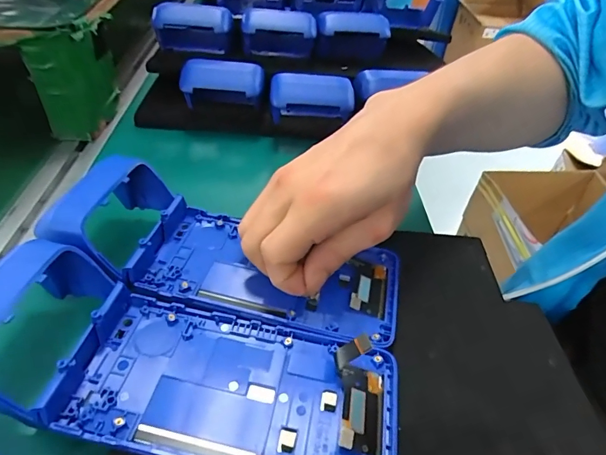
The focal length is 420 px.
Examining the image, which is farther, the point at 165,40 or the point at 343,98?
the point at 165,40

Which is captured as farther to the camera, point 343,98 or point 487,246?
point 487,246

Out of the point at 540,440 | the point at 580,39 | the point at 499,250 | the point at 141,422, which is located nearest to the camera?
the point at 141,422

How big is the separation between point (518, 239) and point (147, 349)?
94.7 centimetres

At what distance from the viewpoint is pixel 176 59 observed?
472 mm

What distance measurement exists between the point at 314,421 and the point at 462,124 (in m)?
0.213

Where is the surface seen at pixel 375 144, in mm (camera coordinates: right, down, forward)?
(42, -49, 247)

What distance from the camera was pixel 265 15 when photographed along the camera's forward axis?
0.438m

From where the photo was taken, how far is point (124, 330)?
0.238m

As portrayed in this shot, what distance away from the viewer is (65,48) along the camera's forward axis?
338mm

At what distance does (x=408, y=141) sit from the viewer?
0.250m

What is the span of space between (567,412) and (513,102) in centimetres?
20.6

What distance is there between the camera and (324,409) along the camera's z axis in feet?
0.703

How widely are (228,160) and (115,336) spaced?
0.234 m

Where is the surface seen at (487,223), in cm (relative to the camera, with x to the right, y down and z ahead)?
(49.6, -1.0, 115.0)

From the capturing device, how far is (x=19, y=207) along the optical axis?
31.9cm

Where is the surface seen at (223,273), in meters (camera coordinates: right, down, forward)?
(-0.053, 0.031, 0.277)

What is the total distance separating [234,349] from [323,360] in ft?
0.164

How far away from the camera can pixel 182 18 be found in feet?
1.365

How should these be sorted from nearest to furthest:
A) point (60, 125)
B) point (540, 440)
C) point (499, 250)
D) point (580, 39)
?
point (540, 440) → point (580, 39) → point (60, 125) → point (499, 250)

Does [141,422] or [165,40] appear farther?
[165,40]

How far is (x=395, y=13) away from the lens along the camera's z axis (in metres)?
0.522
